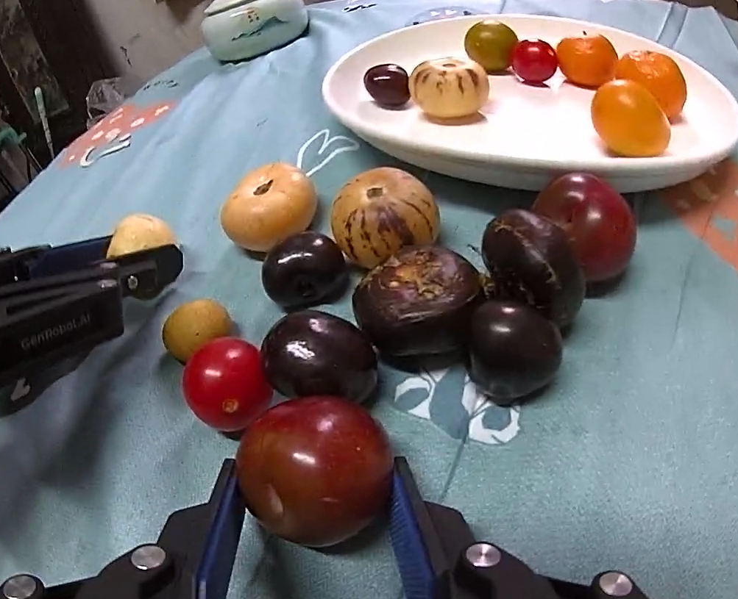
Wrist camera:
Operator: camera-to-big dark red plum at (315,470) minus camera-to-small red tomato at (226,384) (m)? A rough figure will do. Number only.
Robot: -0.04
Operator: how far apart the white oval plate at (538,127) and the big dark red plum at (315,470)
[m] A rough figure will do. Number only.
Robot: 0.22
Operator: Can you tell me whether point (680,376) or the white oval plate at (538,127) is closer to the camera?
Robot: point (680,376)
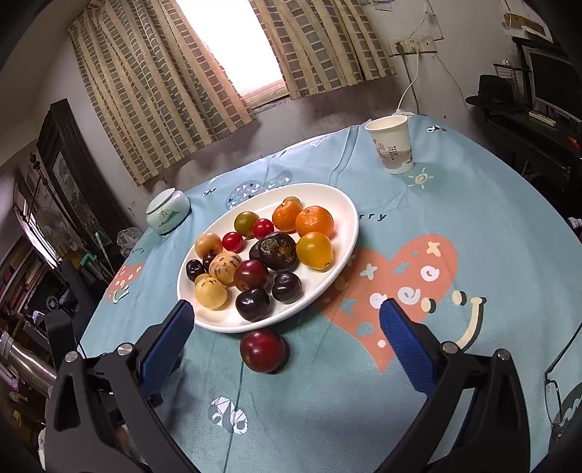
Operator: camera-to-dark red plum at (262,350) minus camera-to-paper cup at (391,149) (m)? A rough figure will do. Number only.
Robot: -0.13
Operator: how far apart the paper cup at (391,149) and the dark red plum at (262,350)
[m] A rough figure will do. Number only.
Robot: 0.32
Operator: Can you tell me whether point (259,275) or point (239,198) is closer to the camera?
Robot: point (259,275)
